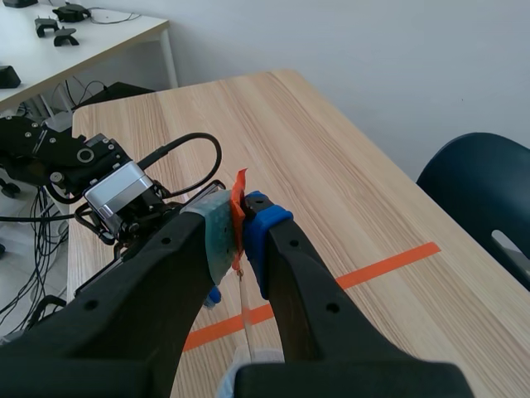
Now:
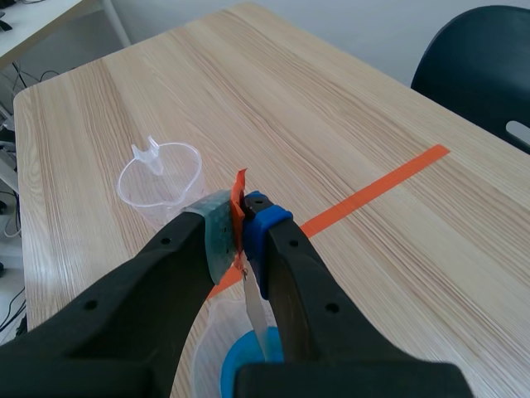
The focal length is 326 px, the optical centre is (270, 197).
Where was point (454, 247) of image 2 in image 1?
[430, 334]
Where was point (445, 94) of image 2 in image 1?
[446, 194]
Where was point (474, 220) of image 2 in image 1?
[449, 315]
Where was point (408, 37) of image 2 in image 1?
[423, 129]
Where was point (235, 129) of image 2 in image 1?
[265, 189]
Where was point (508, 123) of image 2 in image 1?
[493, 231]
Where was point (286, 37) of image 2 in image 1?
[320, 113]
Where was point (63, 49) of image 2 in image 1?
[114, 64]
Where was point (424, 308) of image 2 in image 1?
hidden
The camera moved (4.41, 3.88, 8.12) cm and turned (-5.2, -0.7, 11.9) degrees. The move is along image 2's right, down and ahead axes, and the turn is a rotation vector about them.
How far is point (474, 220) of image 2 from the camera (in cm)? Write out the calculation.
Same point in image 1: (449, 315)
Lens distortion: small
Corrected for the turn = (449, 315) rotated by (5.2, 0.7, -11.9) degrees = (467, 245)
Parallax in y = 245 - 220 = 25 px
Pixels from centre = 245 - 197 = 48 px
Depth = (focal length * move down - pixels from centre * move ahead) / parallax = (326 * 3.88 - 48 * 8.12) / 25 = (1264.88 - 389.76) / 25 = 875.12 / 25 = 35.0 cm
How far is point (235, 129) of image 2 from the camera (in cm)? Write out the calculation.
Same point in image 1: (265, 189)
Lens distortion: small
Corrected for the turn = (265, 189) rotated by (5.2, 0.7, -11.9) degrees = (264, 160)
Parallax in y = 160 - 129 = 31 px
Pixels from centre = 160 - 197 = -37 px
Depth = (focal length * move down - pixels from centre * move ahead) / parallax = (326 * 3.88 - (-37) * 8.12) / 31 = (1264.88 - (-300.44)) / 31 = 1565.32 / 31 = 50.5 cm
